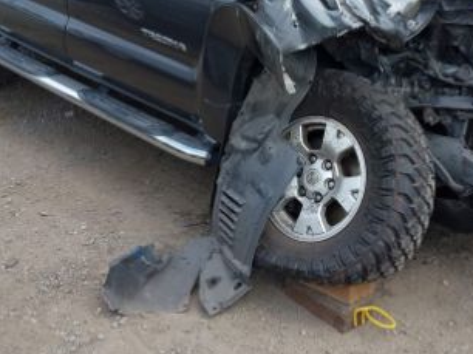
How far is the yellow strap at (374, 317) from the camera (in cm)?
329.3
